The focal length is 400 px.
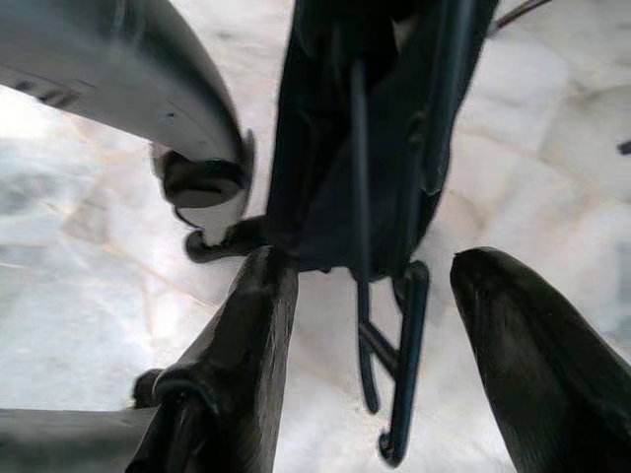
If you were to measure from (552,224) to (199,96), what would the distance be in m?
0.712

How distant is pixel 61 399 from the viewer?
0.629 m

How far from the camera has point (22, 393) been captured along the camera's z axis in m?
0.630

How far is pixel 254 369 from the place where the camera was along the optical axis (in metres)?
0.061

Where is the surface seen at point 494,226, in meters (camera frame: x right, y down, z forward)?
(0.335, -0.014, 0.737)

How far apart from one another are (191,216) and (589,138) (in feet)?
2.724

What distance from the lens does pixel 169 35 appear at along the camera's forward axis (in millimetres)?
235

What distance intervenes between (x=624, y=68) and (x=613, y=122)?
14.1 centimetres

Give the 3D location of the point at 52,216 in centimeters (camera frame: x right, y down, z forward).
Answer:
(-48.1, -3.2, 72.1)

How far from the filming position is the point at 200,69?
0.273 m

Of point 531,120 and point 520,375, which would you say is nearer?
point 520,375

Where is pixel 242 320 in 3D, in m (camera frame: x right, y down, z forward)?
(-0.012, 0.015, 0.068)

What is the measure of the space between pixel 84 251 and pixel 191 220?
1.173ft

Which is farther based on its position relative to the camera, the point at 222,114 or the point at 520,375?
the point at 222,114

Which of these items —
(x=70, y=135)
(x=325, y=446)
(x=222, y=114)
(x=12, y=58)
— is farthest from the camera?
(x=70, y=135)

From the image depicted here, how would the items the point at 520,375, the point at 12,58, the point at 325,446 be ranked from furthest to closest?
the point at 325,446
the point at 12,58
the point at 520,375

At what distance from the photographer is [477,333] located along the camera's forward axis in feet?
0.290

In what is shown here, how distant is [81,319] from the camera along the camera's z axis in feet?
2.184

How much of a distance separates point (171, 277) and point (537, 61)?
0.895 metres

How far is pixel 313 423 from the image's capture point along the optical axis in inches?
24.50

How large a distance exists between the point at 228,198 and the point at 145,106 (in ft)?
0.541

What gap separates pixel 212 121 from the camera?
311 mm

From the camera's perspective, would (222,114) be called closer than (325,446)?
Yes
